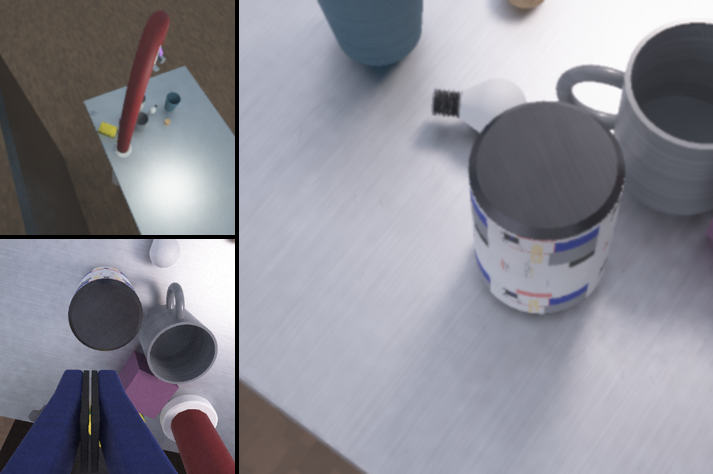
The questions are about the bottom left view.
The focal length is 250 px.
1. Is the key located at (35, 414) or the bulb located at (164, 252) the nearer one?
The bulb sits closer.
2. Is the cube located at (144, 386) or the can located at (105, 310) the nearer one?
The can sits closer.
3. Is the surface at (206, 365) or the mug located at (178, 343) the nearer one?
The surface at (206, 365) sits closer.
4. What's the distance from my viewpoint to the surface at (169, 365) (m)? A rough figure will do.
Depth: 0.36 m.
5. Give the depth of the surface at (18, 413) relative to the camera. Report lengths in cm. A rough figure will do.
It's 42 cm away.
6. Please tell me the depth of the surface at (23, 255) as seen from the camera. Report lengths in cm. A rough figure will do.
Somewhere near 31 cm.
